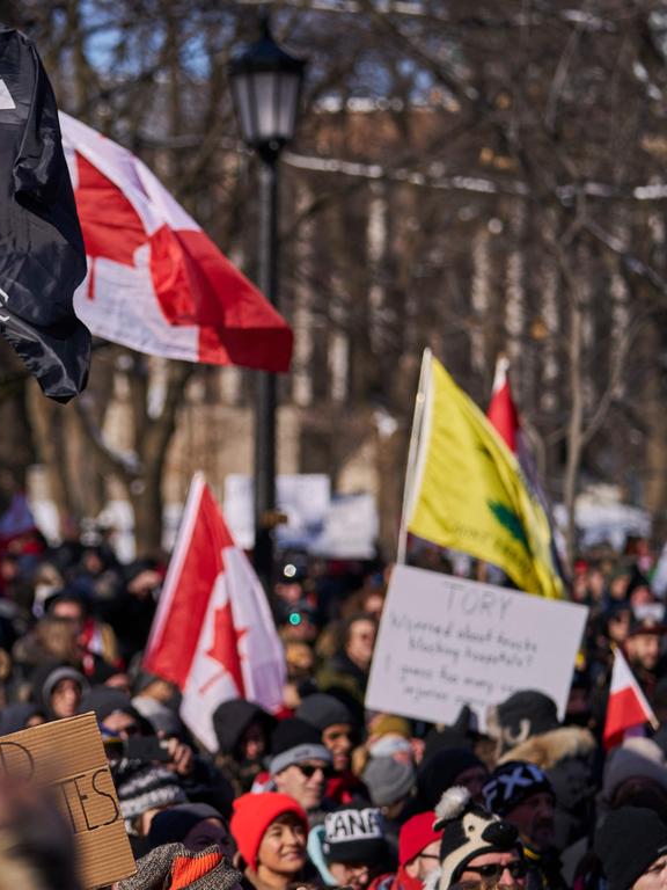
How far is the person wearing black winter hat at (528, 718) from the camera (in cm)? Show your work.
Edges: (497, 729), (555, 702)
Actual span ≈ 26.2 cm
Span in the image = √((555 − 497)² + (729 − 702)²) = 64 px
Focal length ≈ 3860 px
Depth = focal length × actual span ÷ span in the image = 3860 × 26.2 ÷ 64 = 1580.2 cm
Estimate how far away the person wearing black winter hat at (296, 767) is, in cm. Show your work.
Edges: (308, 723), (308, 815)
Actual span ≈ 32.2 cm
Span in the image = 815 − 723 = 92 px
Depth = focal length × actual span ÷ span in the image = 3860 × 32.2 ÷ 92 = 1351.0 cm
